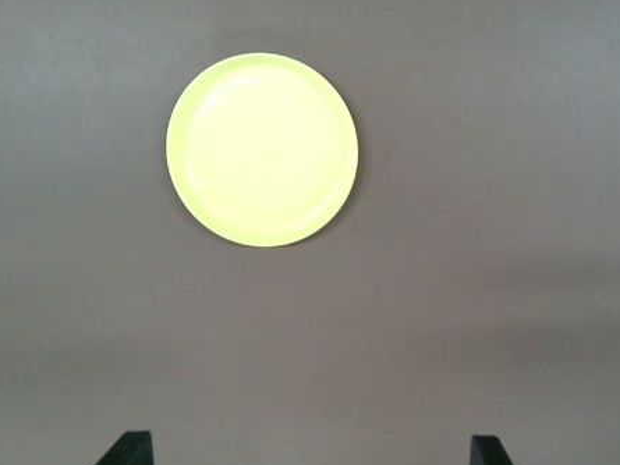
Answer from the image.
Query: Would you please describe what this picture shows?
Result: An empty, round, pale yellow-green plate sits on a plain grey surface, with the tips of two dark gripper fingers visible at the bottom edge.
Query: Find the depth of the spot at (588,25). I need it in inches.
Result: about 20.1 inches
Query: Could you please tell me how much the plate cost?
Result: Sorry, I can't tell its price from the photo.
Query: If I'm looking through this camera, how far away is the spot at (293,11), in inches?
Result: about 20.7 inches
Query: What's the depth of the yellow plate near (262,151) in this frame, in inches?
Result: about 21.5 inches
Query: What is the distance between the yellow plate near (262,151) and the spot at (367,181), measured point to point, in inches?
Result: about 4.3 inches
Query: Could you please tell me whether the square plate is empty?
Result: The plate is actually round, and it's empty.
